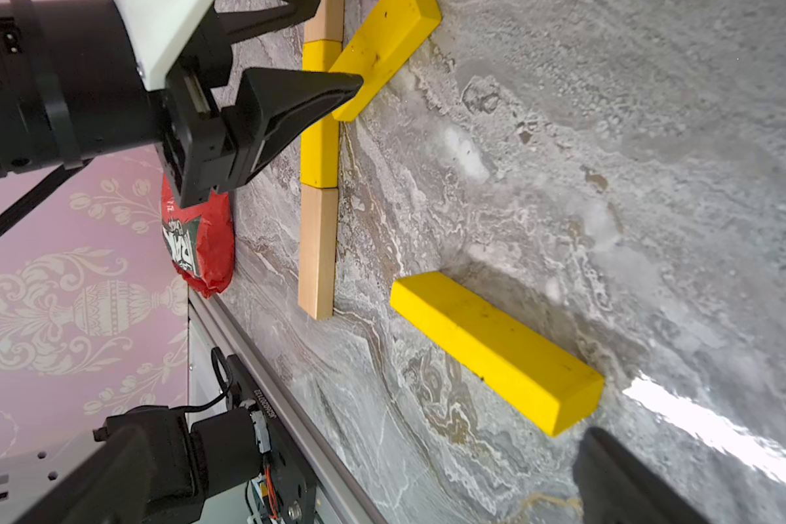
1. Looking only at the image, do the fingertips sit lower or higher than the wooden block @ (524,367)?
lower
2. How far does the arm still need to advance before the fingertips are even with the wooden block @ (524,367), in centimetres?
5.7
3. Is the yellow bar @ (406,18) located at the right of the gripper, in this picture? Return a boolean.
true
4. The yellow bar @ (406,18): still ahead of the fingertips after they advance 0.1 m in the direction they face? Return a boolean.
true
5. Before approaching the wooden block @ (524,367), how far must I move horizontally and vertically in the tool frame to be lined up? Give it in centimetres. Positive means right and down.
+6.1, +3.4
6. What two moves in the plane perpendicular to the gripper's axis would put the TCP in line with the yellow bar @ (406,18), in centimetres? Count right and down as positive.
+2.3, -6.7
